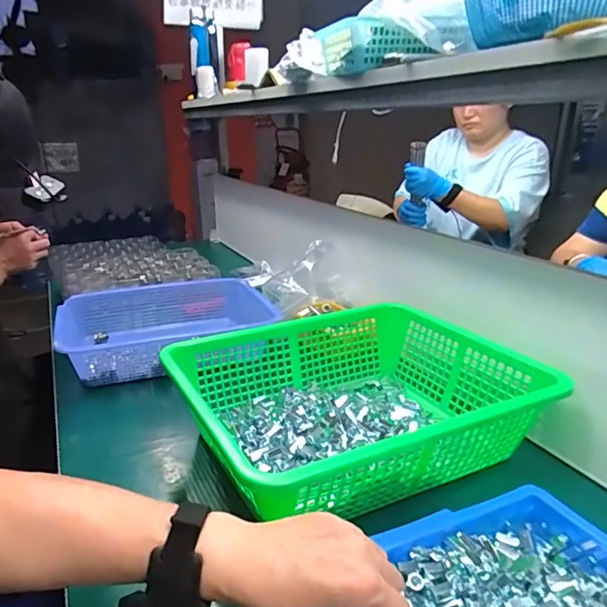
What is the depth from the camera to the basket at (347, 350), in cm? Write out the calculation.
Opposite edges: (205, 441), (562, 372)
Physical span across the line of sight ≈ 44.5 cm
Span in pixels = √((562 - 205)² + (441 - 372)²) = 364 px
Focal length ≈ 500 px
Distance from the camera = focal length · physical span / span in pixels = 500 · 44.5 / 364 = 61.1 cm
